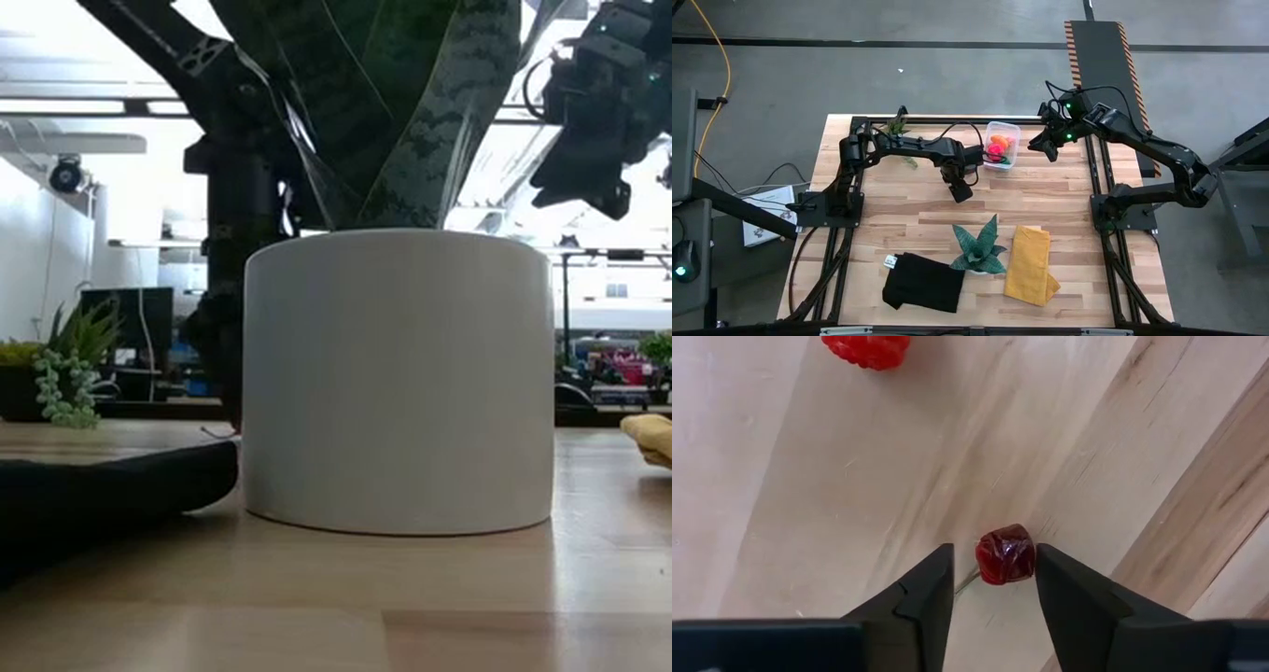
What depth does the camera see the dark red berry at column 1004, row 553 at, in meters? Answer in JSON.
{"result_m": 0.104}
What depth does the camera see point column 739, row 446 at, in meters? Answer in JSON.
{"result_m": 0.095}
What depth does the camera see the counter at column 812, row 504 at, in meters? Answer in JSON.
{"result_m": 0.103}
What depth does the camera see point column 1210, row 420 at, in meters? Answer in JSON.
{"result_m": 0.106}
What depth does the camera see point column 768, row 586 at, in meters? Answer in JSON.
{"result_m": 0.111}
